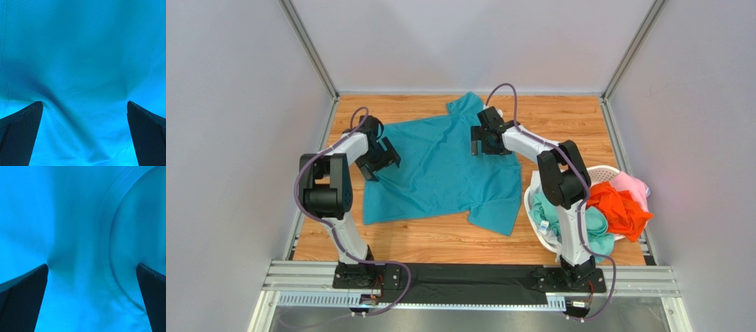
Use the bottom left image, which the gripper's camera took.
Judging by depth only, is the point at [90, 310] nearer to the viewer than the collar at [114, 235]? No
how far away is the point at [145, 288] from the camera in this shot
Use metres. 0.122 metres
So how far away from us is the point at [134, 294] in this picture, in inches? 6.1 inches
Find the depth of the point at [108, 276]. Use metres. 0.154 metres
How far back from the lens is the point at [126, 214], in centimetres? 13.2 centimetres
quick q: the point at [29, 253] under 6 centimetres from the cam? No
